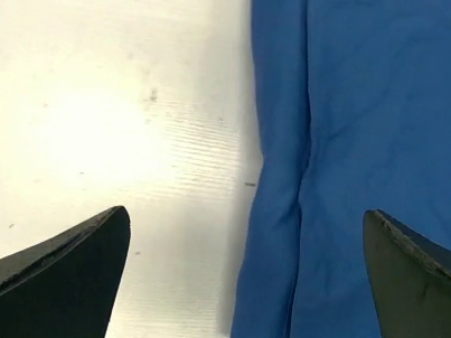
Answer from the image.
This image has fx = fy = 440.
- The blue cloth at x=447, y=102 sideways from the fingers: how far, in m?
= right 0.175
- how much further does the gripper need to advance to be level with the blue cloth
Report lengths in m. Just the number.
= 0.227
